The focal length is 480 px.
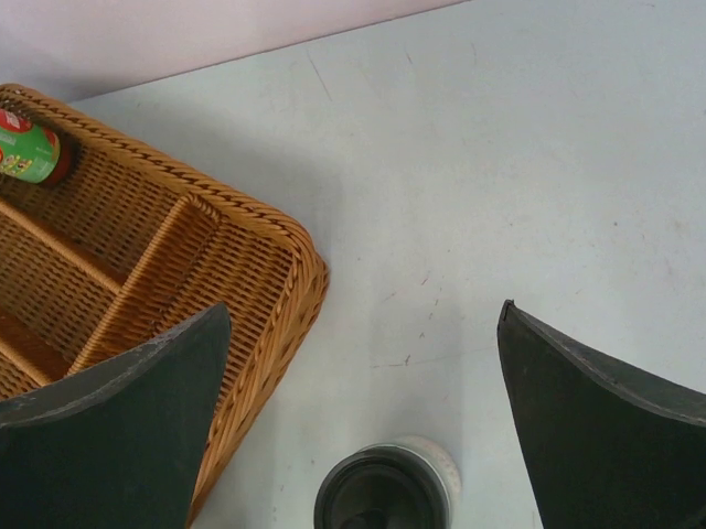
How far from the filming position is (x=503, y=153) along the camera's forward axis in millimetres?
368

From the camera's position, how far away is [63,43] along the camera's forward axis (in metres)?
0.454

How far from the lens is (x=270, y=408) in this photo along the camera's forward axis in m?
0.360

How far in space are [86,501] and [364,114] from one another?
0.382m

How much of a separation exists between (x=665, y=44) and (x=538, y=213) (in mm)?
170

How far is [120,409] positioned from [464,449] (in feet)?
0.911

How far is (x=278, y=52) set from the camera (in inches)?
18.13

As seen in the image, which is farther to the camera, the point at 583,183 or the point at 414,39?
the point at 414,39

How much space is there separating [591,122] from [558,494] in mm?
328

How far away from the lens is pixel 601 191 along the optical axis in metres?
0.339

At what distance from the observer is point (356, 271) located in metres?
0.373

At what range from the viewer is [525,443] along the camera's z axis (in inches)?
4.88

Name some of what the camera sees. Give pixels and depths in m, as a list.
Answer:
- black-capped shaker (381, 490): 0.218 m

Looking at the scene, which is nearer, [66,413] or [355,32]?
[66,413]

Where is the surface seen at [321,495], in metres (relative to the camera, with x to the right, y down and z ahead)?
(-0.015, 0.110, 0.226)

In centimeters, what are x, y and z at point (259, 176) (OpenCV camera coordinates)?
(-8.2, -7.8, 42.4)

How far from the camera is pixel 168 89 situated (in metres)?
0.485
